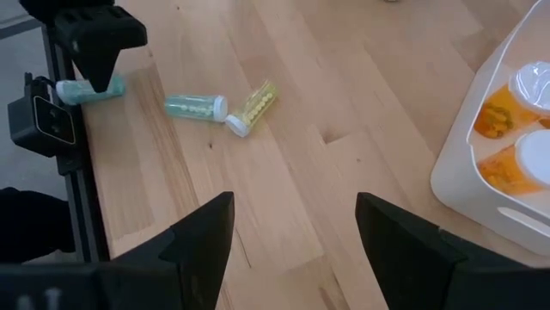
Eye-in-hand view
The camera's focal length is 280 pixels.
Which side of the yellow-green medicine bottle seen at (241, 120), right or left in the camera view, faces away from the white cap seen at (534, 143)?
left
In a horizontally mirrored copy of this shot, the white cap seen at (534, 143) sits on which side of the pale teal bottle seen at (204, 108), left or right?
left
